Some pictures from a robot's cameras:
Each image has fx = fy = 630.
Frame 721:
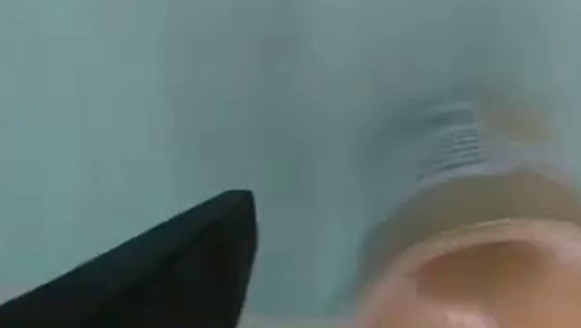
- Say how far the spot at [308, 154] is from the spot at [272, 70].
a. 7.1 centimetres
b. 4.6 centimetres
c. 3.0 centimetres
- c
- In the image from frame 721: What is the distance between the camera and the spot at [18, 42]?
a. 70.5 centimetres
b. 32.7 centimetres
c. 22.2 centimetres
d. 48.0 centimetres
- c
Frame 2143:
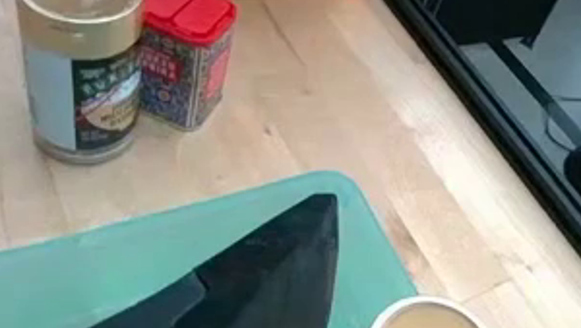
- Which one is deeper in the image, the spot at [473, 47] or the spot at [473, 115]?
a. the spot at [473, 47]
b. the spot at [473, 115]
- a
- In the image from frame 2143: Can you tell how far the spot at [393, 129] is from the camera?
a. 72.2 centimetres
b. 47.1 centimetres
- b
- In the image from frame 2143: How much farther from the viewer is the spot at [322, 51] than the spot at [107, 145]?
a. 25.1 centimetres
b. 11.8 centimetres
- b
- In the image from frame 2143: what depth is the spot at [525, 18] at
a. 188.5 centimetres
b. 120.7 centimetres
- a
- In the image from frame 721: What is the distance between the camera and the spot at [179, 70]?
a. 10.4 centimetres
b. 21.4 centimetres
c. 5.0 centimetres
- b
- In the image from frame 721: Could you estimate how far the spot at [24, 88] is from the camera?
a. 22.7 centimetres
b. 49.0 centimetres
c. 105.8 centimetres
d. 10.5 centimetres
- a
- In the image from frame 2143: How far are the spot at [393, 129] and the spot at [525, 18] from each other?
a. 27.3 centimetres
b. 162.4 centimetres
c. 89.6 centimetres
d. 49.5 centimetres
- b
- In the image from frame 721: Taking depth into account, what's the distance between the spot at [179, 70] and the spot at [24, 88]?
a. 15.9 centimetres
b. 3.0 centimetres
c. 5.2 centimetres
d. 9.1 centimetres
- c
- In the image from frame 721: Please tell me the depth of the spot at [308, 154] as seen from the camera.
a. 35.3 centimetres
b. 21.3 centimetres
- b
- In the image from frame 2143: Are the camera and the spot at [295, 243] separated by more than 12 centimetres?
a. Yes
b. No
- b
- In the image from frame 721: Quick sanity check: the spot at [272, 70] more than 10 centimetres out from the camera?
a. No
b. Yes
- b
